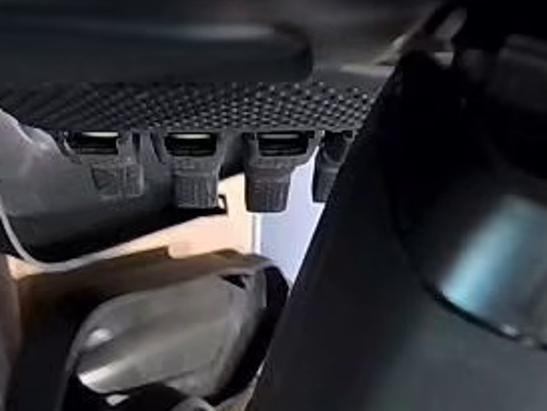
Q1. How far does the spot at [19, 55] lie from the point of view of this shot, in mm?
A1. About 60 mm

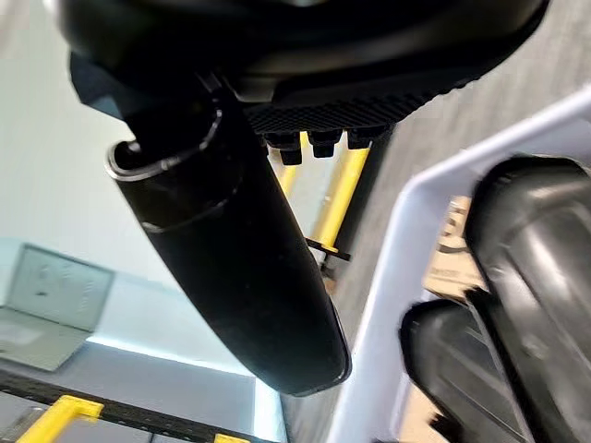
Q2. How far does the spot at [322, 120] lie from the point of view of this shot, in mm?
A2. About 73 mm

